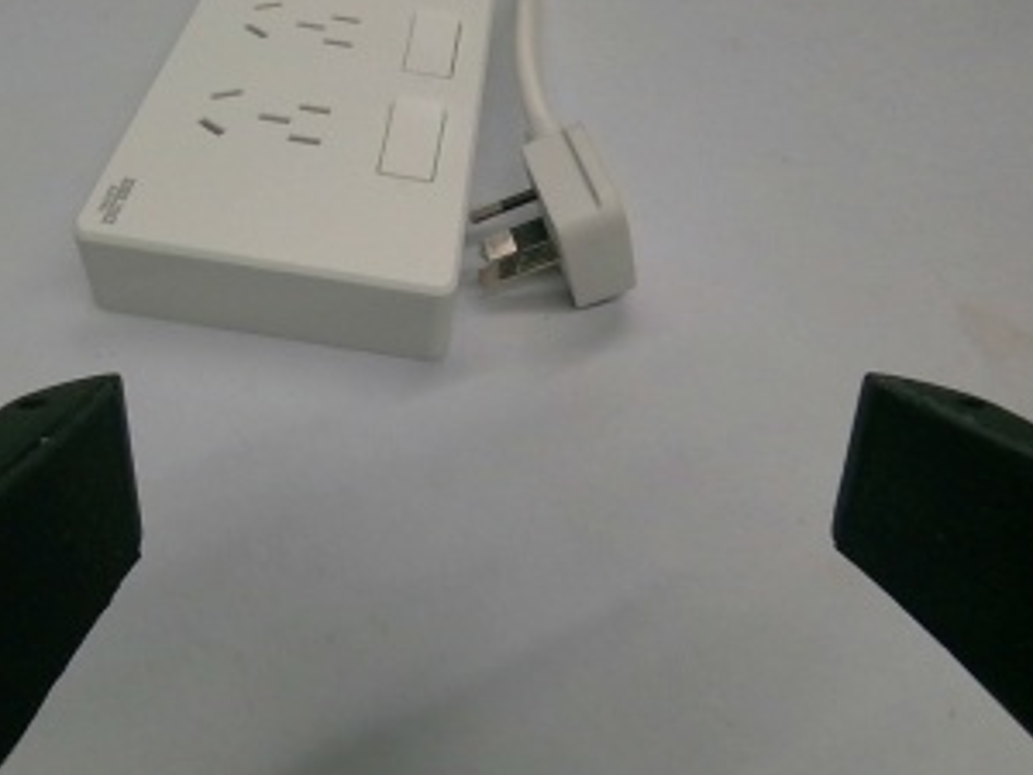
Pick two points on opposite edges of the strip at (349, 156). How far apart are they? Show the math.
Actual span ≈ 8.5 cm
Endpoints: (128, 126), (470, 173)
Span in the image = √((470 - 128)² + (173 - 126)²) = 345 px
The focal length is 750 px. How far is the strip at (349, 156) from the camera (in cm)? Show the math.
Depth = focal length · actual span / span in the image = 750 · 8.5 / 345 = 18.5 cm
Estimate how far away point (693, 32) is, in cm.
27.6
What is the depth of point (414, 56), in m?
0.21
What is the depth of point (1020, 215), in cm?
23.9
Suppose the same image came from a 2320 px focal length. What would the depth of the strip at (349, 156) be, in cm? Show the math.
Depth = focal length · actual span / span in the image = 2320 · 8.5 / 345 = 57.2 cm
